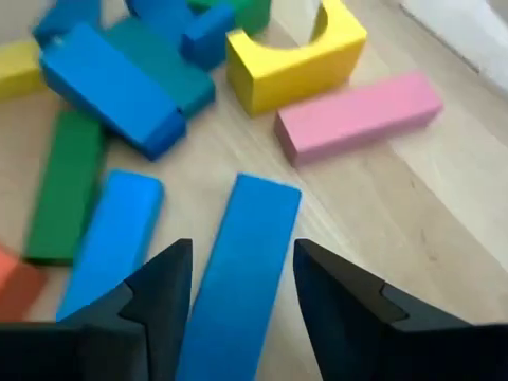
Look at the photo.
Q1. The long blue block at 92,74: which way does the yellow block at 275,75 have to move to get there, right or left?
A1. Left.

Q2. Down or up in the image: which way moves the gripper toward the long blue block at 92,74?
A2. Up.

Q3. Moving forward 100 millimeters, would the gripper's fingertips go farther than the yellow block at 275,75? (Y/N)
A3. Y.

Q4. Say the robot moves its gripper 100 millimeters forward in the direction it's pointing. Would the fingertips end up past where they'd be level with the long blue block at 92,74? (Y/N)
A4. Y.

